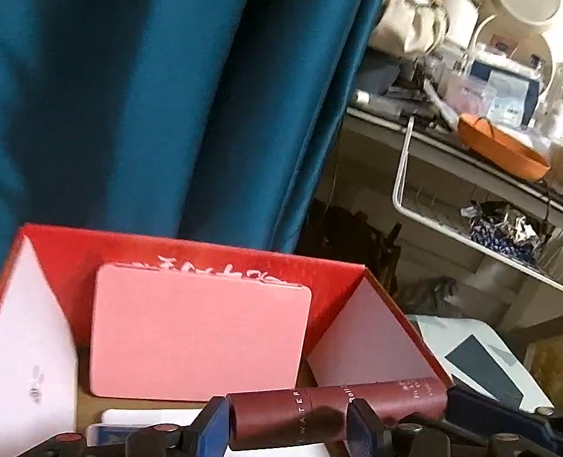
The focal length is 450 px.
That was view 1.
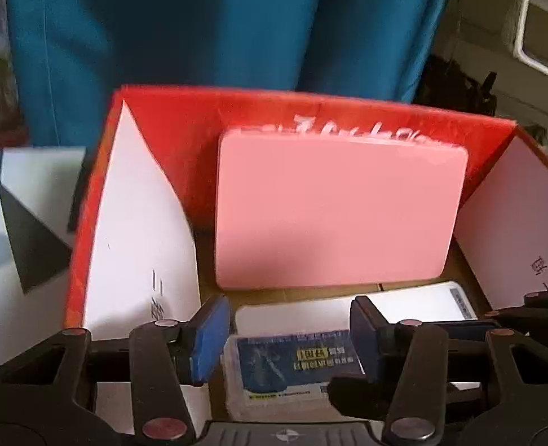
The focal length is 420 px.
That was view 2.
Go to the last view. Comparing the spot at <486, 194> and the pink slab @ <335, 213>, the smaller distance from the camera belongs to the pink slab @ <335, 213>.
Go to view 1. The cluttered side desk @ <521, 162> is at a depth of 512 millimeters.
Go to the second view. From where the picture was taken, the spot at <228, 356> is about 218 millimeters away.
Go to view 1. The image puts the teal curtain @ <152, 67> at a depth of 338 millimeters.
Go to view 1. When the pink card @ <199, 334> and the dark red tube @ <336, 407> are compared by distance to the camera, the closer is the dark red tube.
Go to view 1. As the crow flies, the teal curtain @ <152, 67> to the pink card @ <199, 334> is 222 millimeters.
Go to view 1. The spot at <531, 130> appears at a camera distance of 760 millimeters.
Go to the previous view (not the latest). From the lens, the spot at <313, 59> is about 417 millimeters away.
